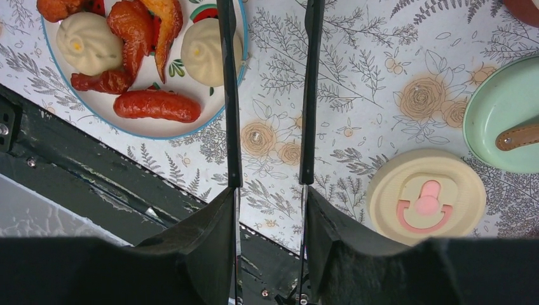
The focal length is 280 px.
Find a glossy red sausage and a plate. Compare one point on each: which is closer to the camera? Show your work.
Glossy red sausage: at (156, 104), depth ≈ 26.8 cm
Plate: at (154, 128), depth ≈ 29.6 cm
Comparison: 26.8 < 29.6
Answer: glossy red sausage
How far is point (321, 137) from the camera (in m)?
0.296
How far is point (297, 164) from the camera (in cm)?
31.1
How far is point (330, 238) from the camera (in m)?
0.075
